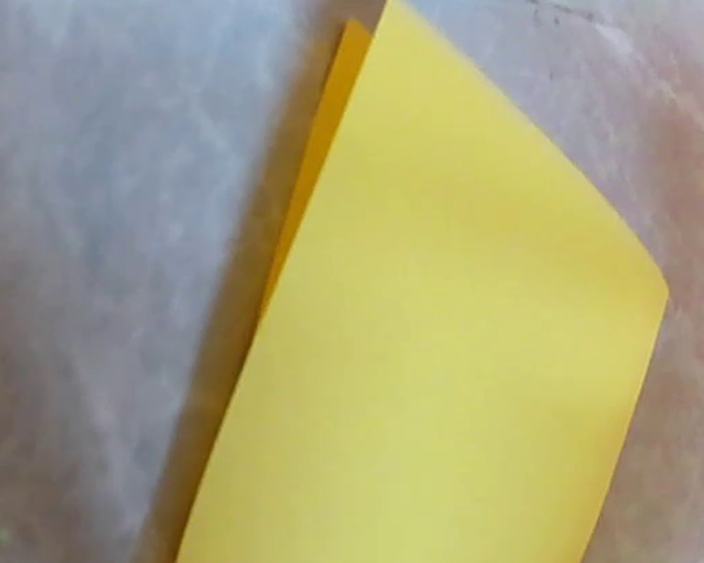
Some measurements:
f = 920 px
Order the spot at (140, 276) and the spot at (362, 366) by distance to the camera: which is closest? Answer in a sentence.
Pretty sure it's the spot at (140, 276).
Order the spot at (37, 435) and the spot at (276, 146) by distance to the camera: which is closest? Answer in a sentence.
Pretty sure it's the spot at (37, 435).
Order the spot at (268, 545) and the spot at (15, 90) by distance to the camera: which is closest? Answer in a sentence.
Pretty sure it's the spot at (15, 90).
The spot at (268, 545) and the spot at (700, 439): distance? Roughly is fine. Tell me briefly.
178 mm or so.
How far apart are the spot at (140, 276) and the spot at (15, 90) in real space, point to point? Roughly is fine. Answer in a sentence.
I get 24 mm.
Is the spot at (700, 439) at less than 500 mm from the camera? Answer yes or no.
yes
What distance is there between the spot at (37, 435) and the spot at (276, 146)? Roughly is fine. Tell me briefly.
Somewhere around 46 mm.
